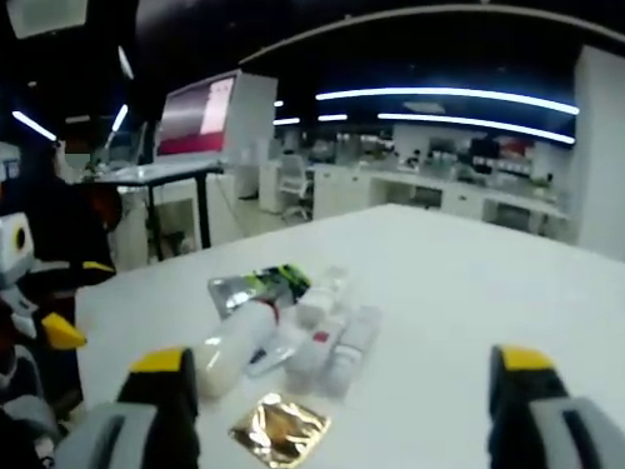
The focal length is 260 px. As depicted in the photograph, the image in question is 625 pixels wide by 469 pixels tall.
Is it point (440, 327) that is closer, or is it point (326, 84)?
point (440, 327)

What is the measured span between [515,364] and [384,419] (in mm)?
153

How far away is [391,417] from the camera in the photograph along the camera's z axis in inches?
7.01

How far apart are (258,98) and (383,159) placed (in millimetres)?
2721

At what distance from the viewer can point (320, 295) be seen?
0.33 metres

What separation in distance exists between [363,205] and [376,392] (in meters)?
2.62

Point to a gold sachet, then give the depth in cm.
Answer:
[279, 430], 16.7 cm

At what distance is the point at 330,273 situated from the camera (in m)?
0.41

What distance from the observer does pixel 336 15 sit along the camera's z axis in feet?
7.40

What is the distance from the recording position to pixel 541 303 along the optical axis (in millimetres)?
317

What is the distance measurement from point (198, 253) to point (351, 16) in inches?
121.14

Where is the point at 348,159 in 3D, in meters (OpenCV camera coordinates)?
(0.688, -1.495, 5.029)

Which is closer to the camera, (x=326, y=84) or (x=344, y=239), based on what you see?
(x=344, y=239)

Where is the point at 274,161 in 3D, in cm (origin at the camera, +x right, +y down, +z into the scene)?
(-55.8, -103.2, 362.8)

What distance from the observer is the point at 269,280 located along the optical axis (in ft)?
1.37

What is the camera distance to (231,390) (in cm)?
20.8

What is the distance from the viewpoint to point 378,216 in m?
0.89

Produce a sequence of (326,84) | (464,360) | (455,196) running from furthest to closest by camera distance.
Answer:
1. (326,84)
2. (455,196)
3. (464,360)
